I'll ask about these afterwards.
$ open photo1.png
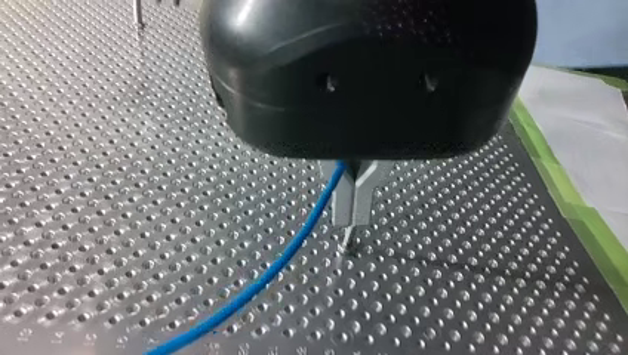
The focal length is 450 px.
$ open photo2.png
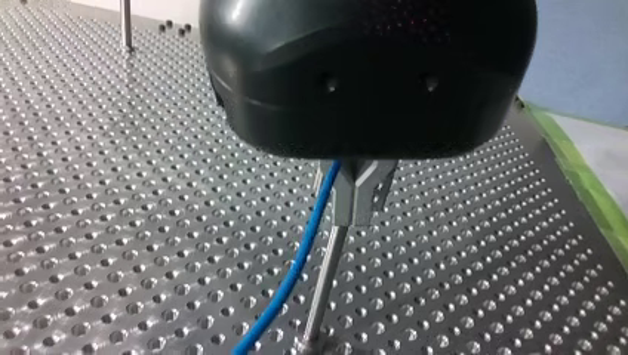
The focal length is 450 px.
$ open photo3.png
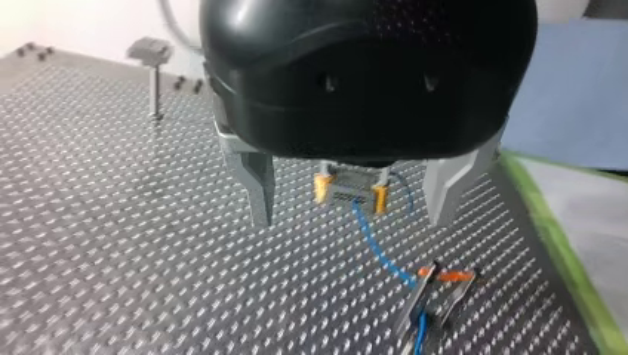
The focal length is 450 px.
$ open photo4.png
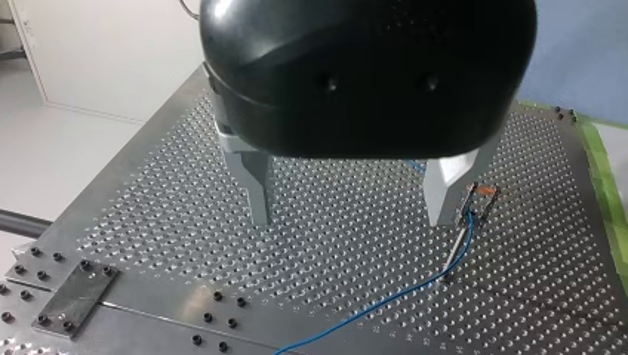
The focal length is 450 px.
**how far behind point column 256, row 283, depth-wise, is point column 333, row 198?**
5.3 inches

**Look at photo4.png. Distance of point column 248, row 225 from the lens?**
25.4 inches

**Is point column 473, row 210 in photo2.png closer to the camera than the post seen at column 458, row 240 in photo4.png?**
yes

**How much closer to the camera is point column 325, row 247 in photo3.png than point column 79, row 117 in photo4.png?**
57.2 inches

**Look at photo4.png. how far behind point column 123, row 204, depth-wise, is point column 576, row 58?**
12.3 inches

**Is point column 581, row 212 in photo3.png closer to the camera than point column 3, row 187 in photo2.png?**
no

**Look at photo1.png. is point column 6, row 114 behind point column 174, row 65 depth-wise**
no

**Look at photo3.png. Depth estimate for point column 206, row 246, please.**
18.0 inches

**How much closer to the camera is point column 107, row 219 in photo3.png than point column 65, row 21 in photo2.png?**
6.7 inches

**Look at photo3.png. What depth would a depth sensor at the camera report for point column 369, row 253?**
19.9 inches

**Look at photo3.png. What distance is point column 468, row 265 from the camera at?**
20.8 inches

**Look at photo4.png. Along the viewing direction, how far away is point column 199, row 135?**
31.3 inches

